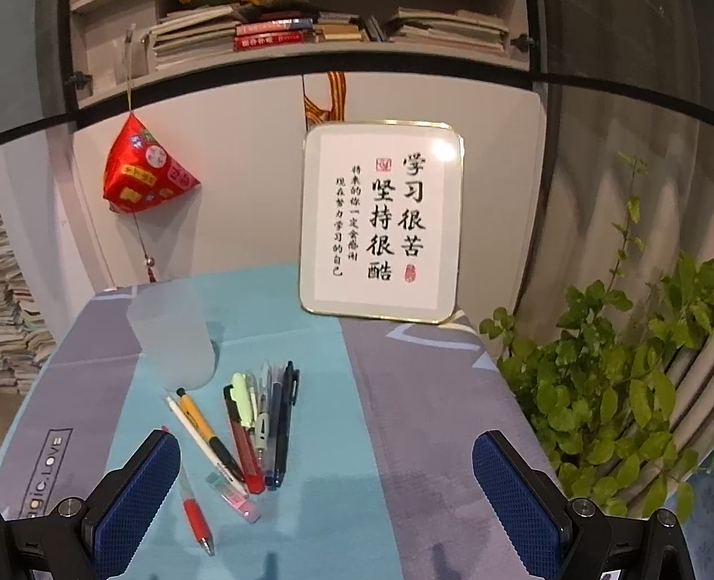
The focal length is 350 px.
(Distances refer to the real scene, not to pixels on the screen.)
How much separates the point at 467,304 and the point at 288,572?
82.7cm

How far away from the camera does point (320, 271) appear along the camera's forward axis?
42.7cm

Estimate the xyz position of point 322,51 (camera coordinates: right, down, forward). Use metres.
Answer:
(-0.056, -0.473, 0.567)

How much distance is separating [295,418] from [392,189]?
10.91 inches

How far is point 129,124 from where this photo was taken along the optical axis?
518 millimetres

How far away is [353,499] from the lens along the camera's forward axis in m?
0.230

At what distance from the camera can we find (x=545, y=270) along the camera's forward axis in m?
0.881

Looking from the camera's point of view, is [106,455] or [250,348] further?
[250,348]

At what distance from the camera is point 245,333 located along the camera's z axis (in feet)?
1.328

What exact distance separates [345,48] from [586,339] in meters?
0.655

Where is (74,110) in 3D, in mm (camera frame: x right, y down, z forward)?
(-595, -424, 501)

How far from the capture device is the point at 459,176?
390 millimetres

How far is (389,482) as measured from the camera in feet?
0.796

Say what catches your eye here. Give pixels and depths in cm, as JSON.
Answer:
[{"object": "light green pen", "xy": [242, 400], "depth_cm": 29.4}, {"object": "framed calligraphy sign", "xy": [381, 222], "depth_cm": 41.0}, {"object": "dark red pen", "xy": [244, 443], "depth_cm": 26.5}, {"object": "yellow-and-black pen", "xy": [209, 434], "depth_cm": 27.1}, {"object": "frosted plastic cup", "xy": [172, 335], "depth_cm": 29.3}, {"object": "leafy plant", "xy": [613, 398], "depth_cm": 45.1}]

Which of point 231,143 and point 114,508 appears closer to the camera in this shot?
point 114,508

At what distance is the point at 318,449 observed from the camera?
0.271 metres

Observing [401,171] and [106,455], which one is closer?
[106,455]

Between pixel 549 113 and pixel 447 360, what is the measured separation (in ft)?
2.285
